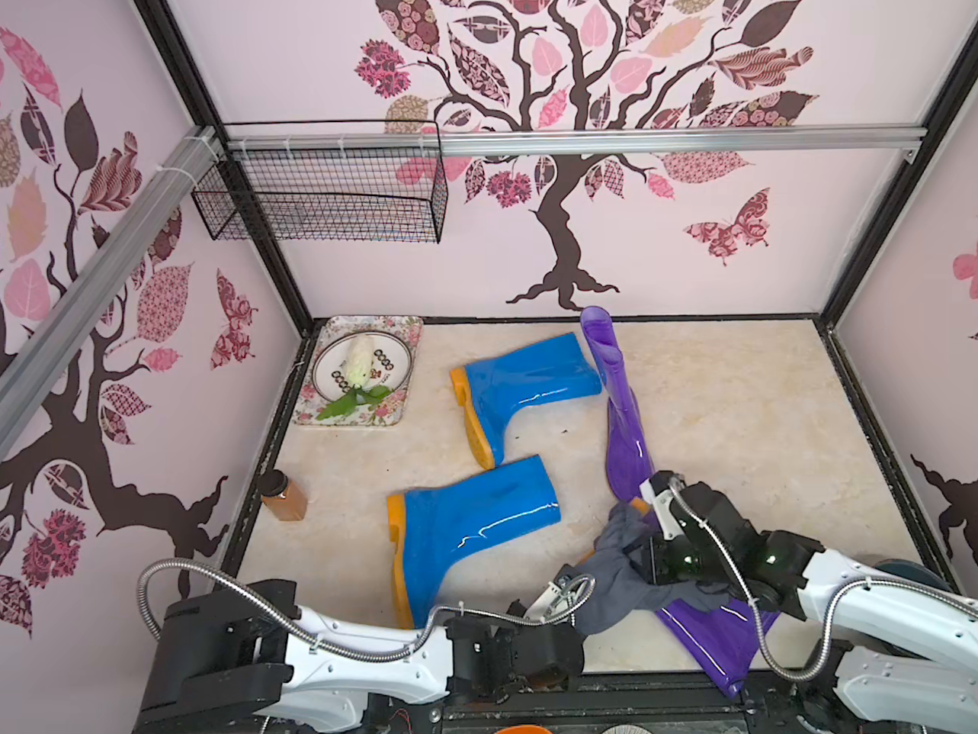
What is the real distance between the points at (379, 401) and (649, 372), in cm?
54.2
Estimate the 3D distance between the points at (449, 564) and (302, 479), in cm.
33.0
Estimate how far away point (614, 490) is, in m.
0.95
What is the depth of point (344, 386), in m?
1.10
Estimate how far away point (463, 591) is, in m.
0.86
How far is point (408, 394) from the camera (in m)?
1.09
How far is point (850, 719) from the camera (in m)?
0.64
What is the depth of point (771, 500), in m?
0.95
